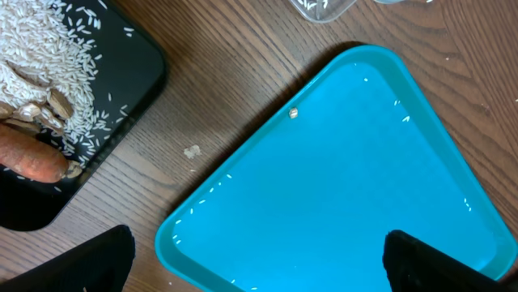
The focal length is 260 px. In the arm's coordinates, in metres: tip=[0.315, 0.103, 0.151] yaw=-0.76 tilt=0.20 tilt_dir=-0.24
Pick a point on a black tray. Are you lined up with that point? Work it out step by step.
Black tray: at (130, 77)
Spot straight below the gripper: (229, 123)
Gap right in the picture ≈ -0.079 m
Gap up in the picture ≈ 0.042 m
Picture right, in the arm's axes = (cos(yaw), sin(yaw)) = (cos(-0.76), sin(-0.76)) = (0.725, -0.689)
Picture up, in the arm's axes = (-sin(yaw), cos(yaw)) = (0.689, 0.725)
Move = gap right × picture right + gap up × picture up = -0.079 × (0.725, -0.689) + 0.042 × (0.689, 0.725) = (-0.028, 0.085) m
Target = tip + move = (0.315, 0.103) + (-0.028, 0.085) = (0.287, 0.188) m
Distance to move = √((-0.028)² + 0.085²) = 0.089 m
Lined up (within 0.02 m)? 0.089 ≥ 0.02, so no
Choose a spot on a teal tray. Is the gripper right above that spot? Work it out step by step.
Teal tray: at (351, 171)
Spot straight below the gripper: (229, 123)
Gap right in the picture ≈ 0.128 m
Gap up in the picture ≈ -0.056 m
Picture right, in the arm's axes = (cos(yaw), sin(yaw)) = (cos(-0.76), sin(-0.76)) = (0.725, -0.689)
Picture up, in the arm's axes = (-sin(yaw), cos(yaw)) = (0.689, 0.725)
Move = gap right × picture right + gap up × picture up = 0.128 × (0.725, -0.689) + (-0.056) × (0.689, 0.725) = (0.054, -0.129) m
Target = tip + move = (0.315, 0.103) + (0.054, -0.129) = (0.369, -0.026) m
Distance to move = √(0.054² + (-0.129)²) = 0.140 m
Lined up (within 0.02 m)? 0.140 ≥ 0.02, so no
